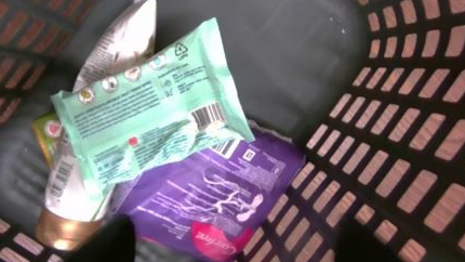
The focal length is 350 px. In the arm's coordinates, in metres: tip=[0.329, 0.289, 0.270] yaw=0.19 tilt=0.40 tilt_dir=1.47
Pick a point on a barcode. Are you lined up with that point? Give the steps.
Barcode: at (208, 114)
Going straight down, the gripper lands at: (202, 142)
Error right in the picture ≈ 0.003 m
Error up in the picture ≈ 0.020 m
Picture right, in the arm's axes = (cos(yaw), sin(yaw)) = (cos(0.19), sin(0.19)) = (0.982, 0.189)
Picture up, in the arm's axes = (-sin(yaw), cos(yaw)) = (-0.189, 0.982)
Move = error right × picture right + error up × picture up = 0.003 × (0.982, 0.189) + 0.020 × (-0.189, 0.982) = (-0.001, 0.020) m
Target = tip + move = (0.329, 0.289) + (-0.001, 0.020) = (0.328, 0.309) m
Length of the move = √((-0.001)² + 0.020²) = 0.02002 m
Lined up (within 0.02 m)? 0.02002 ≥ 0.02, so no
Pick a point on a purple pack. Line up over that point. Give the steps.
Purple pack: at (198, 202)
Going straight down, the gripper lands at: (202, 142)
Error right in the picture ≈ -0.002 m
Error up in the picture ≈ -0.053 m
Picture right, in the arm's axes = (cos(yaw), sin(yaw)) = (cos(0.19), sin(0.19)) = (0.982, 0.189)
Picture up, in the arm's axes = (-sin(yaw), cos(yaw)) = (-0.189, 0.982)
Move = error right × picture right + error up × picture up = -0.002 × (0.982, 0.189) + (-0.053) × (-0.189, 0.982) = (0.008, -0.052) m
Target = tip + move = (0.329, 0.289) + (0.008, -0.052) = (0.337, 0.237) m
Length of the move = √(0.008² + (-0.052)²) = 0.053 m
Lined up before the move (within 0.02 m)? 0.053 ≥ 0.02, so no
